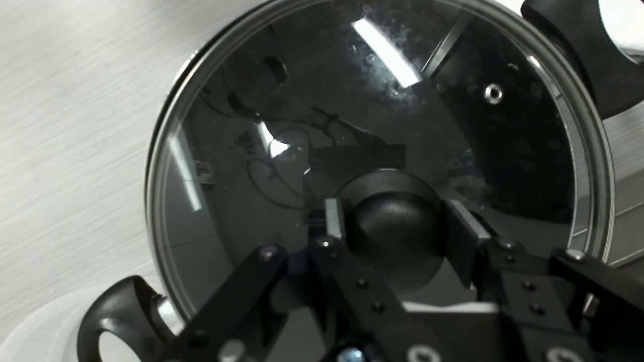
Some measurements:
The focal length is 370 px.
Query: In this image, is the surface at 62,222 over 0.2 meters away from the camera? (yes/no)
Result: Yes.
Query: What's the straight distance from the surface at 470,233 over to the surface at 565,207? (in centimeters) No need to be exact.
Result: It's about 10 centimeters.
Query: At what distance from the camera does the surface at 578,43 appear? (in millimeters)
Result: It's 205 millimeters away.
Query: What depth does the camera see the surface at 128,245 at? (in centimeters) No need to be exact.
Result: It's roughly 33 centimeters from the lens.
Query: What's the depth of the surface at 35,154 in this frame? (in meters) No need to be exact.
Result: It's 0.32 meters away.
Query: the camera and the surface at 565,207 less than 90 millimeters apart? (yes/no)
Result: No.
